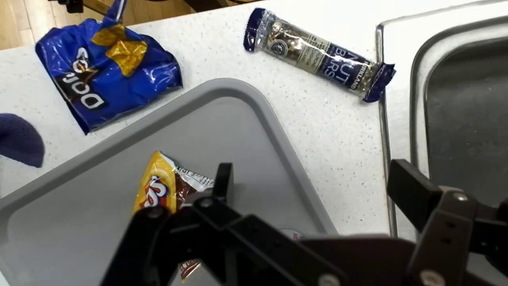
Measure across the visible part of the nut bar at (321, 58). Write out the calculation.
Actual span ≈ 15.9 cm
Edge pixels: (246, 26), (386, 86)
Span in the image = √((386 - 246)² + (86 - 26)²) = 152 px
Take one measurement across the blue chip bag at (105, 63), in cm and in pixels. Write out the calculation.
Actual span ≈ 11.1 cm
Edge pixels: (58, 89), (153, 38)
Span in the image = √((153 - 58)² + (89 - 38)²) = 108 px
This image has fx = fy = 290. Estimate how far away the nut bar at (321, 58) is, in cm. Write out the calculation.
Distance from the camera = focal length × actual span / span in the image = 290 × 15.9 / 152 = 30.3 cm
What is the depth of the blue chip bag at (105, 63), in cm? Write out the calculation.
Distance from the camera = focal length × actual span / span in the image = 290 × 11.1 / 108 = 29.8 cm
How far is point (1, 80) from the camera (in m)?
0.358
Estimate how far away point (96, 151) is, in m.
0.340
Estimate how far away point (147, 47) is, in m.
0.284
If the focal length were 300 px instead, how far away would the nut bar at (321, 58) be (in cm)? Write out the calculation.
Distance from the camera = focal length × actual span / span in the image = 300 × 15.9 / 152 = 31.4 cm
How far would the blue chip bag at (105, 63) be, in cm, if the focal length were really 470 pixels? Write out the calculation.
Distance from the camera = focal length × actual span / span in the image = 470 × 11.1 / 108 = 48.3 cm
